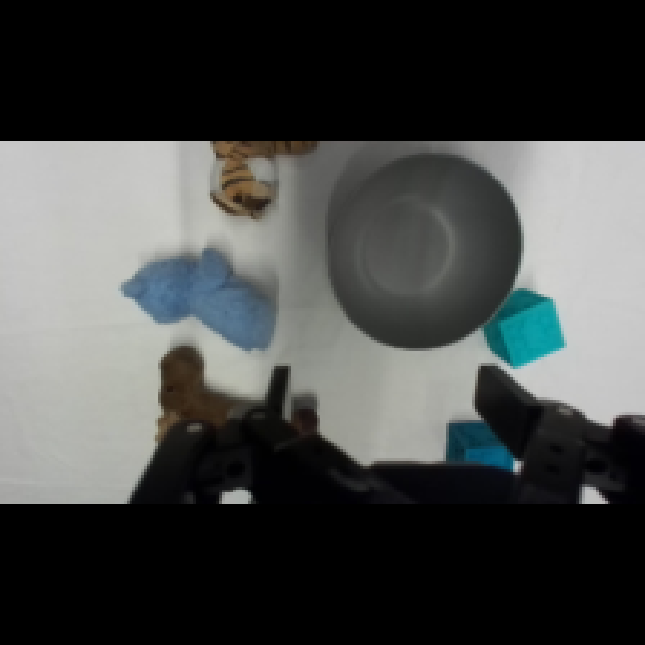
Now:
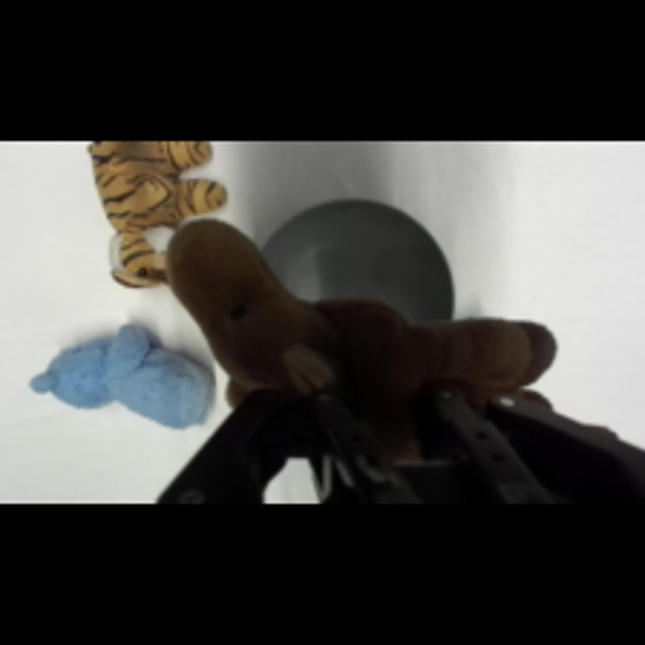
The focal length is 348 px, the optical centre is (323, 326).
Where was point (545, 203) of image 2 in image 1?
[613, 188]
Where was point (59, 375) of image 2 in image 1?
[147, 283]
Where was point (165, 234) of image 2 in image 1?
[264, 165]
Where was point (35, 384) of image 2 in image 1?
[126, 288]
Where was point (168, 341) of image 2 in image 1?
[239, 271]
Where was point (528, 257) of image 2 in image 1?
[586, 238]
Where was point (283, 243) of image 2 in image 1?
[368, 189]
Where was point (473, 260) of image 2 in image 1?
[535, 234]
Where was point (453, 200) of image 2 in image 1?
[527, 173]
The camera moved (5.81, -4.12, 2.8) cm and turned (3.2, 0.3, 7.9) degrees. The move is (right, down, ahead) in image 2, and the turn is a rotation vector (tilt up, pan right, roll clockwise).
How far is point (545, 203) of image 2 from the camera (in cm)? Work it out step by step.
Same point in image 1: (613, 188)
Lens distortion: small
With the camera's turn undone = (613, 188) rotated by (-3.2, -0.3, -7.9) degrees = (584, 173)
Disparity in x = 584 - 545 = 39 px
Pixels from centre = 584 - 323 = 261 px
Depth = (focal length * move right - pixels from centre * move ahead) / disparity = (348 * 5.81 - 261 * 2.8) / 39 = (2021.88 - 730.8) / 39 = 1291.08 / 39 = 33.1 cm
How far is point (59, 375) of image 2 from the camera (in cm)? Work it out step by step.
Same point in image 1: (147, 283)
Lens distortion: small
With the camera's turn undone = (147, 283) rotated by (-3.2, -0.3, -7.9) degrees = (142, 327)
Disparity in x = 142 - 59 = 83 px
Pixels from centre = 142 - 323 = -181 px
Depth = (focal length * move right - pixels from centre * move ahead) / disparity = (348 * 5.81 - (-181) * 2.8) / 83 = (2021.88 - (-506.8)) / 83 = 2528.68 / 83 = 30.5 cm
